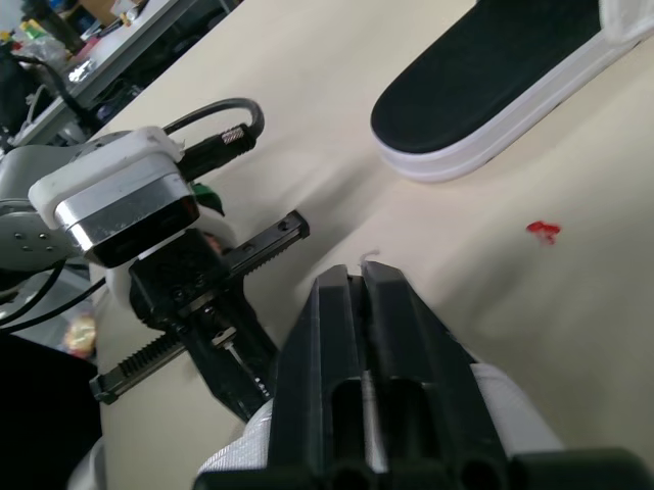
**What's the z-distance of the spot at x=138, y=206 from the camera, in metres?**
0.132 metres

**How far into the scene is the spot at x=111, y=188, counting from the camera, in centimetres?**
12.9 centimetres

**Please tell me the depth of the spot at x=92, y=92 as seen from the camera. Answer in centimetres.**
107.7 centimetres

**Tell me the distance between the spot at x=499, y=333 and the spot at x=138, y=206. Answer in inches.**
5.5 inches

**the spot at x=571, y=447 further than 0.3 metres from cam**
No

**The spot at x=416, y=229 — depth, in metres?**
0.202 metres

